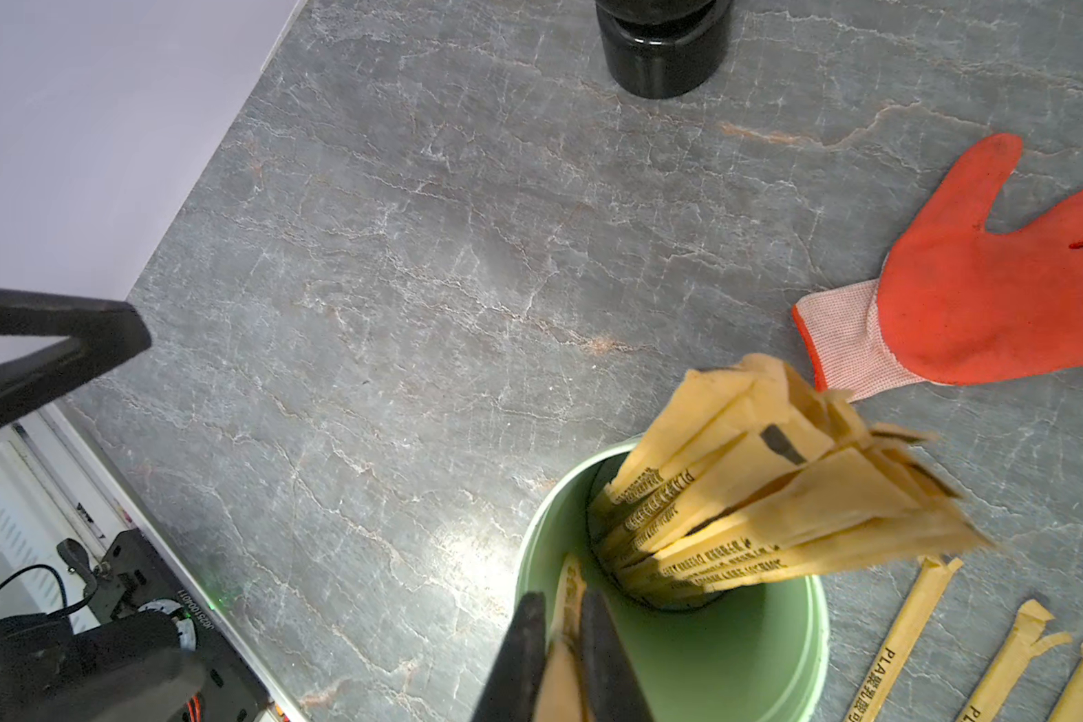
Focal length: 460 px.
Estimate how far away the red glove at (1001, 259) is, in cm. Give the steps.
True span ≈ 13.3 cm
Edge pixels: (982, 140), (1021, 376)
Apparent span = √((1021 - 982)² + (376 - 140)²) = 239 px
Distance from the camera = focal length · true span / apparent span = 460 · 13.3 / 239 = 25.6 cm
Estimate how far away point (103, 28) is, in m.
0.363
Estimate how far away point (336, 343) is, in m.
0.381
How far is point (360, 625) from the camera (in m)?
0.346
